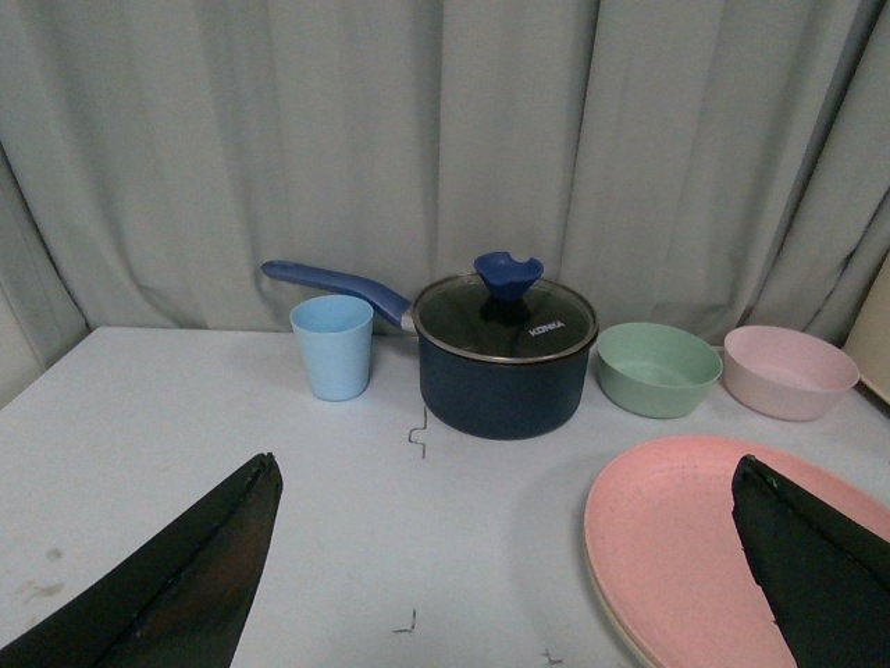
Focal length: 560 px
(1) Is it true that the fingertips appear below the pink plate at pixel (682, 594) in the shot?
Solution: no
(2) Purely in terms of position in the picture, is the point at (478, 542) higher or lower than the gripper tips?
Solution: lower
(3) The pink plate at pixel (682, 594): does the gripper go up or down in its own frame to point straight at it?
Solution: down
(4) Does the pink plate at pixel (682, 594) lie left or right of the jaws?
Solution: right
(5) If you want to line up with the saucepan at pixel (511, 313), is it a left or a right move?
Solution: right
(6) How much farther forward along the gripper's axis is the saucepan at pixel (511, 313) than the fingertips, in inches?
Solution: 14.7 in
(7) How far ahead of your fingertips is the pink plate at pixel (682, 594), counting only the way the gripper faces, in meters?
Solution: 0.150 m
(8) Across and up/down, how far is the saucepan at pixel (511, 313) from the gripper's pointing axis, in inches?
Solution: right by 2.0 in, down by 6.3 in
